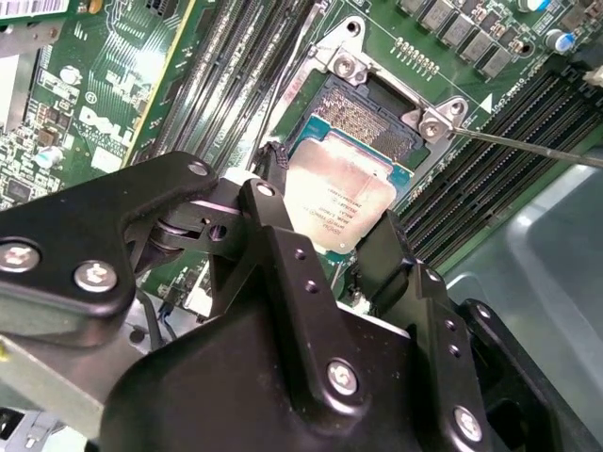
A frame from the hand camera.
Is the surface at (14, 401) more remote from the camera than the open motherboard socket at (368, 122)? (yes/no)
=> No
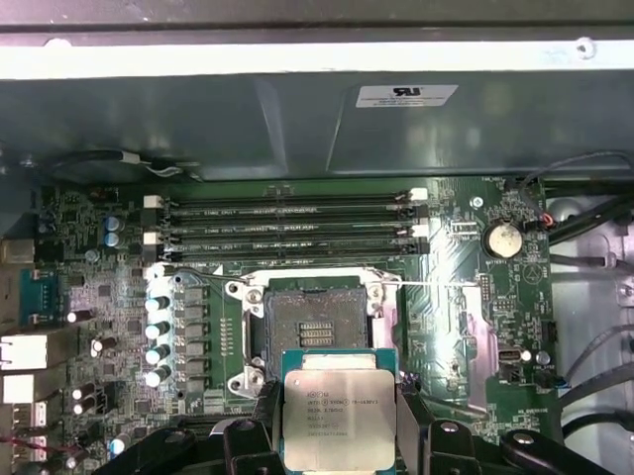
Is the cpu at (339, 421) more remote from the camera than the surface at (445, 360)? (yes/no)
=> No
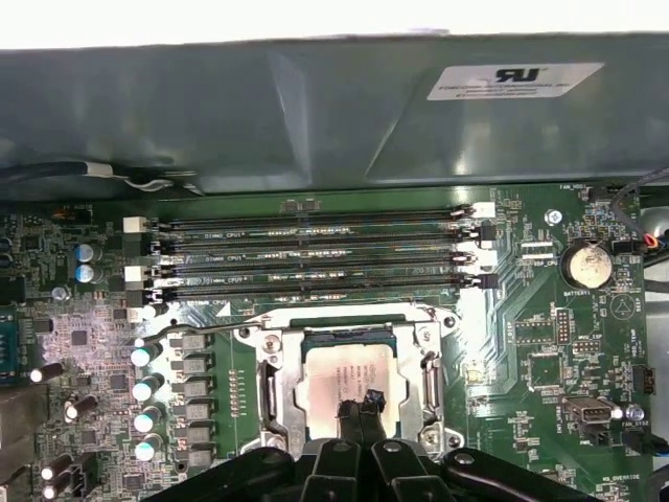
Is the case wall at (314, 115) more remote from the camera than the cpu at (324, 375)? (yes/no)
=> No
